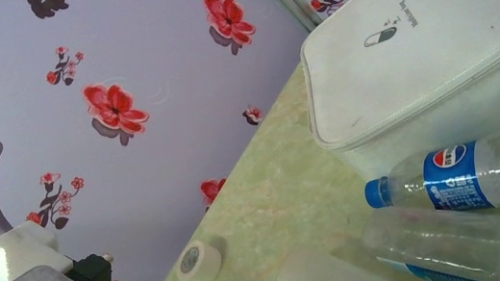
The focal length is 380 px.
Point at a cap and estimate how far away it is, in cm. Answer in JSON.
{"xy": [377, 189], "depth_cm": 37.3}
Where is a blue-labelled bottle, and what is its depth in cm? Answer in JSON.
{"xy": [499, 169], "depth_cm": 27.9}
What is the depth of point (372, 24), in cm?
43.1
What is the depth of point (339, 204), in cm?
45.4
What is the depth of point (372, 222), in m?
0.338
